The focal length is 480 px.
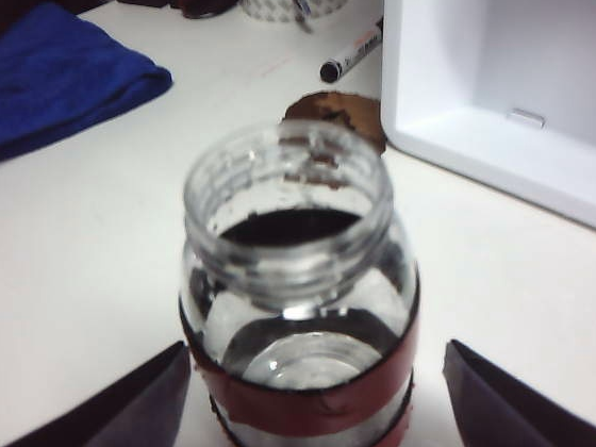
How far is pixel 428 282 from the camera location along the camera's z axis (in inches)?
9.70

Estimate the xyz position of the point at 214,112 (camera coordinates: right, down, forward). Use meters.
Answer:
(-0.065, -0.087, 0.382)

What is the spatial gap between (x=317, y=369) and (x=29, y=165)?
31.5 centimetres

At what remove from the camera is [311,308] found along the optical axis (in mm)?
118

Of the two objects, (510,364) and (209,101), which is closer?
(510,364)

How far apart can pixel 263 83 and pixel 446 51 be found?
0.568 feet

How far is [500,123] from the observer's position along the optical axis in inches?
12.02

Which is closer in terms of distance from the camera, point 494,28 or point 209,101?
point 494,28

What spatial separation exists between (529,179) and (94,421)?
0.839ft

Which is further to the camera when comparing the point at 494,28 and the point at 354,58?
the point at 354,58

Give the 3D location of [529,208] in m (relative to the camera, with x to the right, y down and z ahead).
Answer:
(0.133, -0.009, 0.276)

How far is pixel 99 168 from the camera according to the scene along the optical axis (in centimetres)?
34.2

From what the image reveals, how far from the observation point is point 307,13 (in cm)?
47.6

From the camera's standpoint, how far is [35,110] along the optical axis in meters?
0.353

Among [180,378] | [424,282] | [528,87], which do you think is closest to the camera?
[180,378]

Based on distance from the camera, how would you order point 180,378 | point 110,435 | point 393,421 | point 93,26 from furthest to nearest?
1. point 93,26
2. point 393,421
3. point 180,378
4. point 110,435

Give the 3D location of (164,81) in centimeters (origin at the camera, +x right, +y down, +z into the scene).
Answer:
(-11.1, -11.8, 40.8)

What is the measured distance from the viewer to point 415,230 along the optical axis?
273 millimetres

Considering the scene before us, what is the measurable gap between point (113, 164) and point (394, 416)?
0.272 meters

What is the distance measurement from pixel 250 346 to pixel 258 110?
0.286 metres

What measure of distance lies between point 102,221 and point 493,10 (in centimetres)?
25.9

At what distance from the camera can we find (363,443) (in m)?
0.140

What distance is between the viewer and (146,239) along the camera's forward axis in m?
0.287
